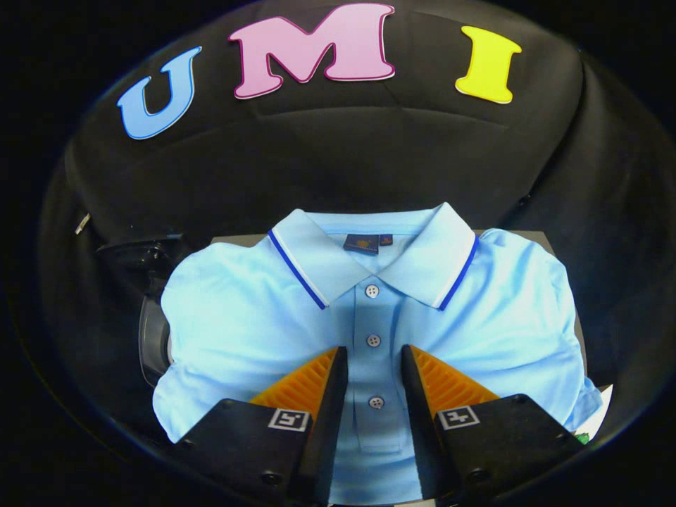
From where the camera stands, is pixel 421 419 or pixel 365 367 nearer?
pixel 421 419

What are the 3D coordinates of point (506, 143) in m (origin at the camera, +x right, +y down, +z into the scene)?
(0.422, -0.346, 0.418)

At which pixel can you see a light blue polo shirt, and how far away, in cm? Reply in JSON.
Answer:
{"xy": [242, 317], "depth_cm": 15.7}

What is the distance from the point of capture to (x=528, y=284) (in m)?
0.13

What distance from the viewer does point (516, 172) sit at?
1.595 ft

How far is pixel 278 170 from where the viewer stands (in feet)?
1.90

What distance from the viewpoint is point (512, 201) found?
0.58m

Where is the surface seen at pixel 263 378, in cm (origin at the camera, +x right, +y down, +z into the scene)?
(-5.2, 9.1, 12.4)

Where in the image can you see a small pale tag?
(82, 224)

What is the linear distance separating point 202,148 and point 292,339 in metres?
0.62

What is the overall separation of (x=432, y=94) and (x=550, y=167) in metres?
0.44

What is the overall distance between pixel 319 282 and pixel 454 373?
0.11 metres

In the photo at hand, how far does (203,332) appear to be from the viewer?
150mm

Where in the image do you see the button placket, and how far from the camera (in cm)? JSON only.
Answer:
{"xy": [374, 374], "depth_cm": 11.8}

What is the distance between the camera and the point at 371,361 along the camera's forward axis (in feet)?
0.41

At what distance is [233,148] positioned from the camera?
0.50 m

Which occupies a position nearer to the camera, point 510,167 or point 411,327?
point 411,327

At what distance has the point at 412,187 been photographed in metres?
0.61

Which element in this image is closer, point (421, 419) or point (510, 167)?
point (421, 419)

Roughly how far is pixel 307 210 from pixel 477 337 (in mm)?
651
